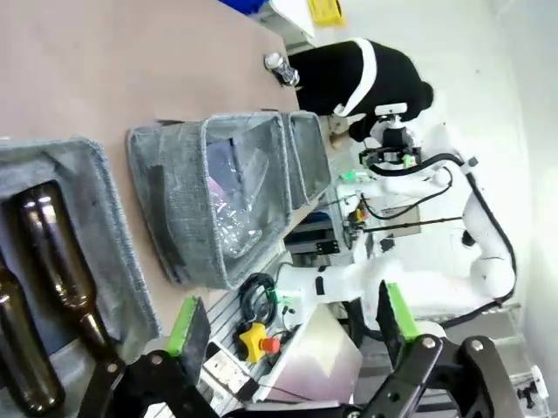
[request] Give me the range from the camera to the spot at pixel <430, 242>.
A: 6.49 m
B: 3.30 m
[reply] B
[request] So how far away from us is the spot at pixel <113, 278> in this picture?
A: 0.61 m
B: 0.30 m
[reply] B
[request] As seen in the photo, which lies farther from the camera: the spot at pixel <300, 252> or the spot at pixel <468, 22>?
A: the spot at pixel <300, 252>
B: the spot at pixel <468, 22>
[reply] B
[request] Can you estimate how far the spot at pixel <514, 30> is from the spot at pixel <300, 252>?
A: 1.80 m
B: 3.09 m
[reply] B
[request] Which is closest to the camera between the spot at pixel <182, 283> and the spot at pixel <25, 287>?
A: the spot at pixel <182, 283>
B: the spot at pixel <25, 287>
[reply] B
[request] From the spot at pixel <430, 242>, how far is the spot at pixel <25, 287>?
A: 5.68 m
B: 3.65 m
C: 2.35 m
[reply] B
